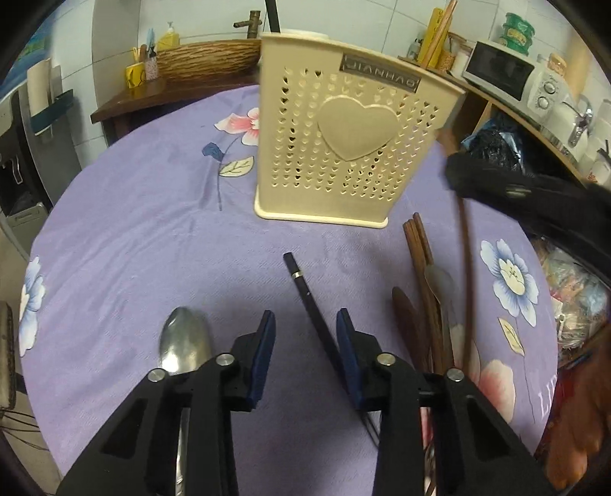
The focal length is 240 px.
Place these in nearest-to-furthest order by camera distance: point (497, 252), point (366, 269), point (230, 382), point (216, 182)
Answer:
point (230, 382) < point (366, 269) < point (216, 182) < point (497, 252)

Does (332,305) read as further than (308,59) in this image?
Yes

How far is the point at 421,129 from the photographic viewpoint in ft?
0.442

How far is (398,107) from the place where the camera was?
0.122 m

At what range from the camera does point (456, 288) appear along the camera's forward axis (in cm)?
19.8

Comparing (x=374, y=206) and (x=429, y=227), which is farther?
(x=429, y=227)

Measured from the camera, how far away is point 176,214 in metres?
0.190

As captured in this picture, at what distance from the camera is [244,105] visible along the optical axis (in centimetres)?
36.0

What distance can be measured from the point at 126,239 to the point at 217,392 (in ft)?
0.588

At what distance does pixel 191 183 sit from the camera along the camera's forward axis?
21.6 cm

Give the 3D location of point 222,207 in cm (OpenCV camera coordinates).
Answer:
(-7.7, -4.5, 20.4)

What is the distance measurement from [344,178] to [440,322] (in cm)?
14.0

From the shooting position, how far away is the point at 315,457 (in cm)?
10.3

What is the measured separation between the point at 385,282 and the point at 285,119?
146 mm

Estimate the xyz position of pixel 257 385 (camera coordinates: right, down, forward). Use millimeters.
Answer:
(-17, 47, 74)

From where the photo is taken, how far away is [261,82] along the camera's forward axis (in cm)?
11.1

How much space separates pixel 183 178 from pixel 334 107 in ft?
0.584
